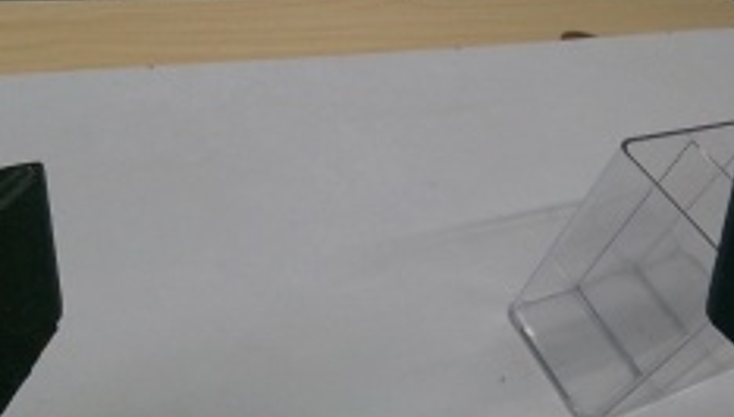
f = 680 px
measured depth of the holder at (679, 268) = 225 millimetres
measured depth of point (302, 412) = 253 millimetres
point (619, 337) distance from the holder at (679, 268) = 46 millimetres
point (585, 58) distance from viewpoint = 482 millimetres
